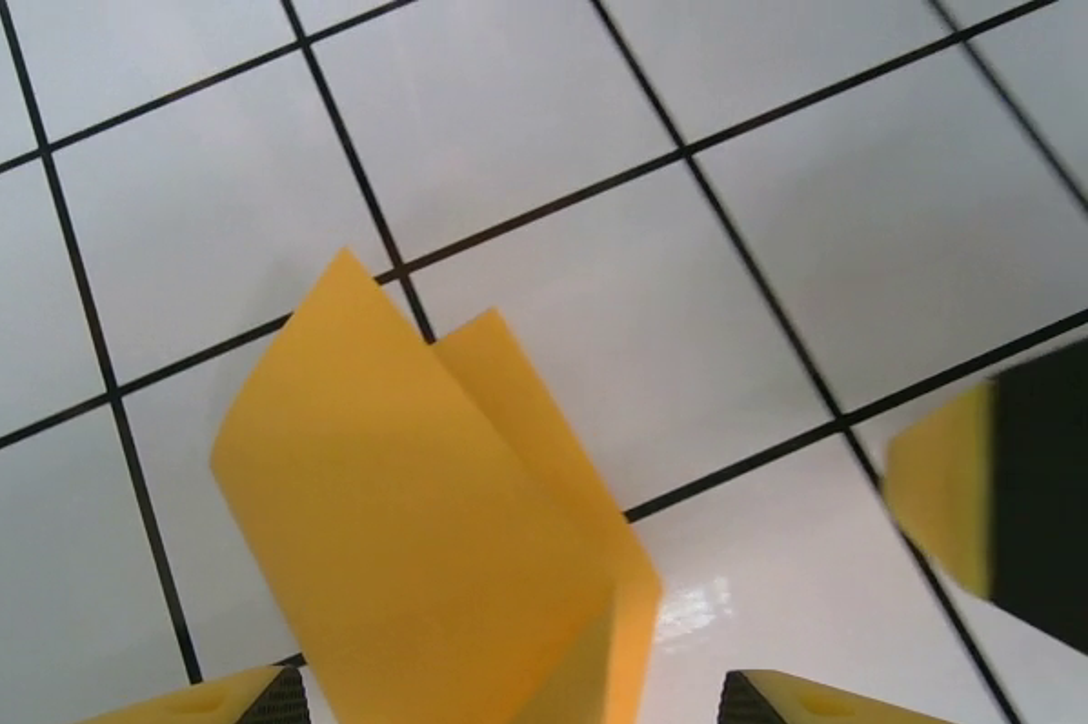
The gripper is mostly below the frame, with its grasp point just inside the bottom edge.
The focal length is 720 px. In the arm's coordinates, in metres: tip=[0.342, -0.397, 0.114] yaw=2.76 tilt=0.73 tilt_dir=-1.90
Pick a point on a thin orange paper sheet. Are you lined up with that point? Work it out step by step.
Thin orange paper sheet: pixel (463, 581)
Going straight down, the gripper lands at: (528, 671)
Error right in the picture ≈ -0.017 m
Error up in the picture ≈ 0.022 m
Picture right, in the arm's axes = (cos(yaw), sin(yaw)) = (cos(2.76), sin(2.76)) = (-0.928, 0.372)
Picture up, in the arm's axes = (-sin(yaw), cos(yaw)) = (-0.372, -0.928)
Move = error right × picture right + error up × picture up = -0.017 × (-0.928, 0.372) + 0.022 × (-0.372, -0.928) = (0.008, -0.027) m
Target = tip + move = (0.342, -0.397) + (0.008, -0.027) = (0.350, -0.424) m
Distance to move = √(0.008² + (-0.027)²) = 0.028 m
Lined up (within 0.02 m)? 0.028 ≥ 0.02, so no
